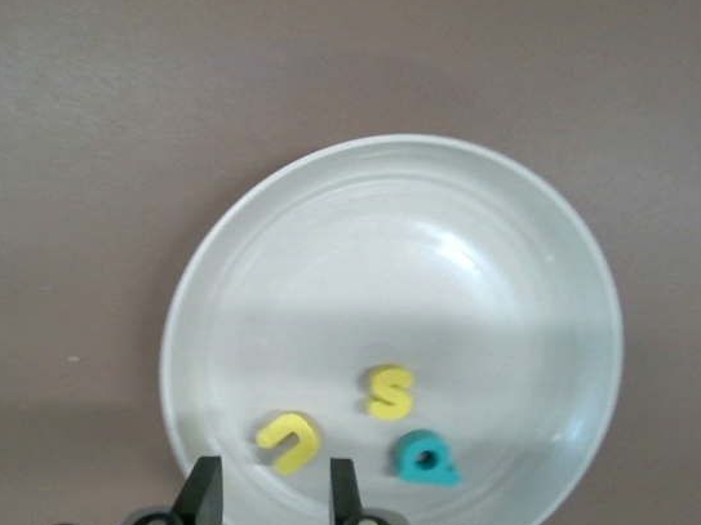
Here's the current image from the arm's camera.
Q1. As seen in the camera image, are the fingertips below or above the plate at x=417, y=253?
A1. below

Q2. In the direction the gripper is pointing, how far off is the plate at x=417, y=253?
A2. 2.7 in

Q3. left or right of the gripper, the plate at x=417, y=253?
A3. right

